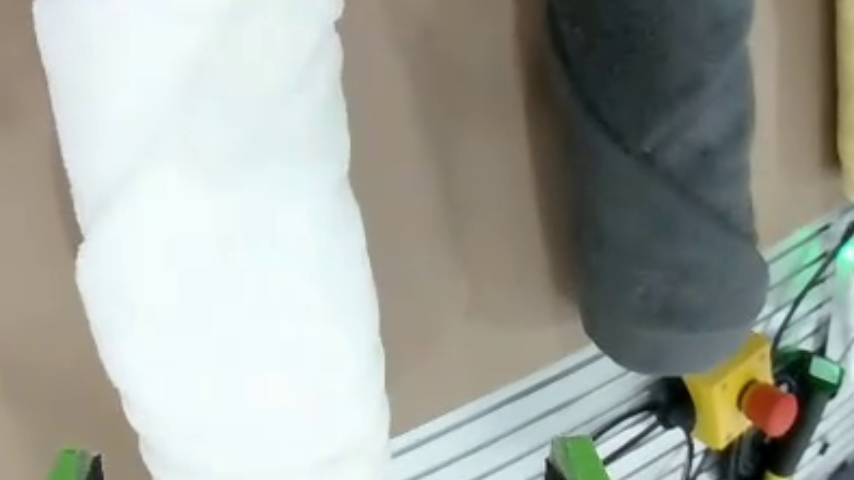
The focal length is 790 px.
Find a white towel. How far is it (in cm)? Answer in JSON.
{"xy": [219, 236], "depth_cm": 19.2}
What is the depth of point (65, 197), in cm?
25.2
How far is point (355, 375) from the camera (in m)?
0.229
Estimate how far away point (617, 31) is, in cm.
23.4
